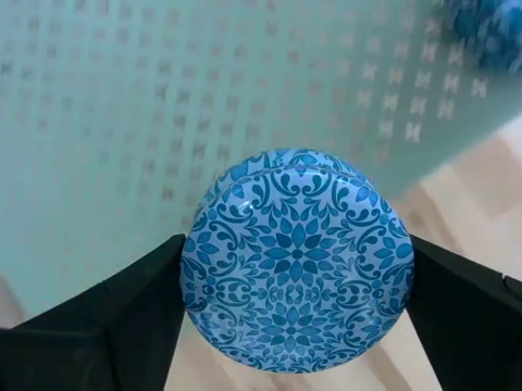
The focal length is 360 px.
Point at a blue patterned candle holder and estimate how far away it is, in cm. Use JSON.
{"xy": [295, 276], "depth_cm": 8.8}
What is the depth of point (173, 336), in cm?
8.8
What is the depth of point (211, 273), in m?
0.088
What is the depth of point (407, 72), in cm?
28.9
